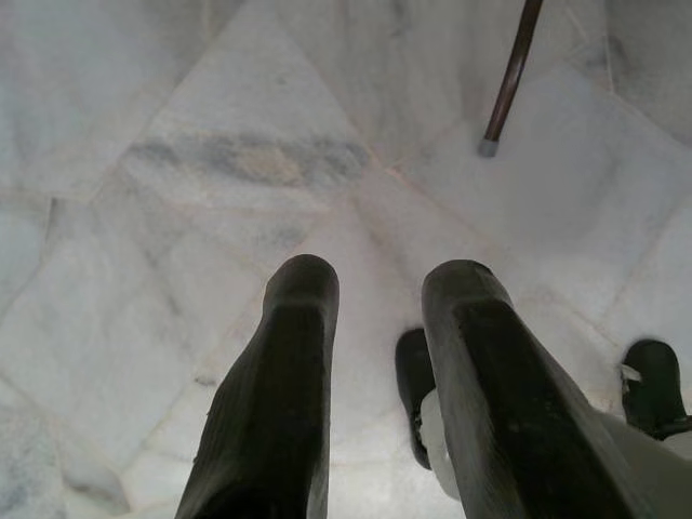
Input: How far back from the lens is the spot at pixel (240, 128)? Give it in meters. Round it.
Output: The distance between the lens and the spot at pixel (240, 128) is 0.66m.
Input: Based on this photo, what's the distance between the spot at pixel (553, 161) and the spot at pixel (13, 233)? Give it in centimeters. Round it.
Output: The real-world distance between the spot at pixel (553, 161) and the spot at pixel (13, 233) is approximately 83cm.
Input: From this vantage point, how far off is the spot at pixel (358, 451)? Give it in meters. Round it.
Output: The estimated depth of the spot at pixel (358, 451) from the camera is 0.63m.
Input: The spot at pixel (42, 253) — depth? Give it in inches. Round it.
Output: The spot at pixel (42, 253) appears at a camera distance of 27in.
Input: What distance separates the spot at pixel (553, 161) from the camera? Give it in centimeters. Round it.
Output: The range from the camera to the spot at pixel (553, 161) is 62cm.
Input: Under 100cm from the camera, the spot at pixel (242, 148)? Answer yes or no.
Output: yes
